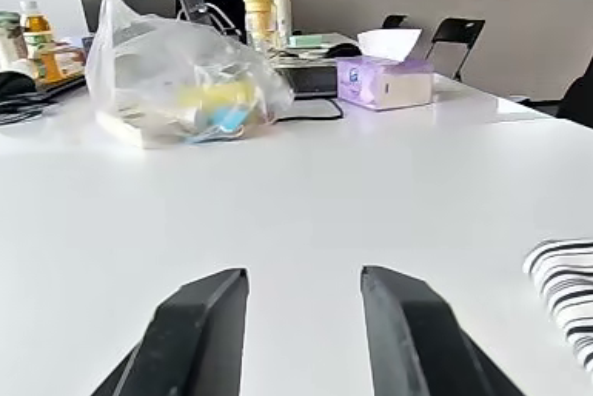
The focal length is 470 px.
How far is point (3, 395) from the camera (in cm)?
19.8
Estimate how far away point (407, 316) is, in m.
0.07
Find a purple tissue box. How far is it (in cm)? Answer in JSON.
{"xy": [376, 83], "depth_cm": 66.3}
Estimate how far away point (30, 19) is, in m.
0.93
